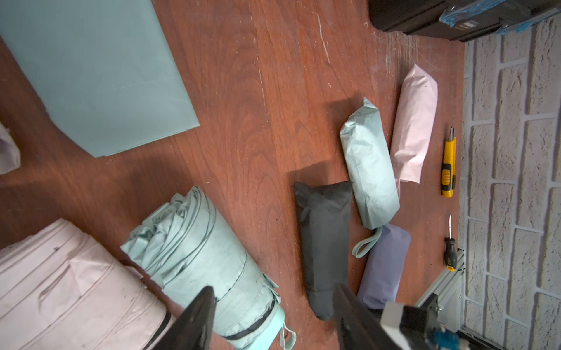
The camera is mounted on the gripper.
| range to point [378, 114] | 26.4 cm |
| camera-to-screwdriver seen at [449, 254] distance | 51.6 cm |
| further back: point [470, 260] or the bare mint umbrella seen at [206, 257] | Point [470, 260] |
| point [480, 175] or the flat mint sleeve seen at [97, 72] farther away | Point [480, 175] |
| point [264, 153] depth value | 21.9 cm |
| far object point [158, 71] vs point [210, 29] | Point [210, 29] |
